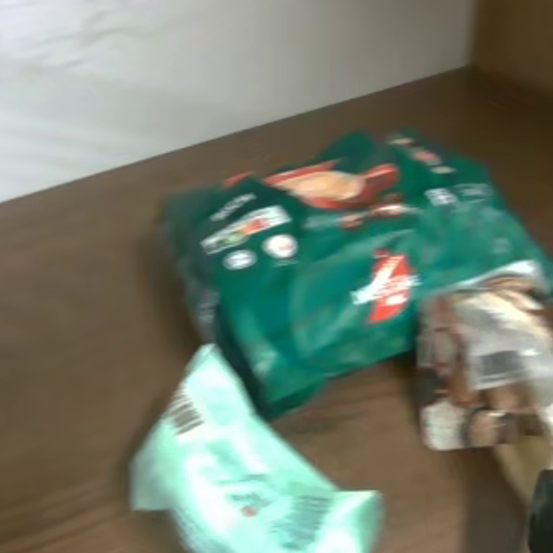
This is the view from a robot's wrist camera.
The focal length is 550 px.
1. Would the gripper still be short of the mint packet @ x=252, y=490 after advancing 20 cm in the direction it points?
no
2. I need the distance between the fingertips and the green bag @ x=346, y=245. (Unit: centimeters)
22.9 cm
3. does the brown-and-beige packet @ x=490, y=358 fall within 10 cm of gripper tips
no
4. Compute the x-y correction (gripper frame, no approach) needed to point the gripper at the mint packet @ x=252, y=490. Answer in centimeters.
left 0.2 cm; down 10.3 cm
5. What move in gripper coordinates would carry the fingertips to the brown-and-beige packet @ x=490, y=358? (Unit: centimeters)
right 11.4 cm; down 7.0 cm; forward 16.2 cm
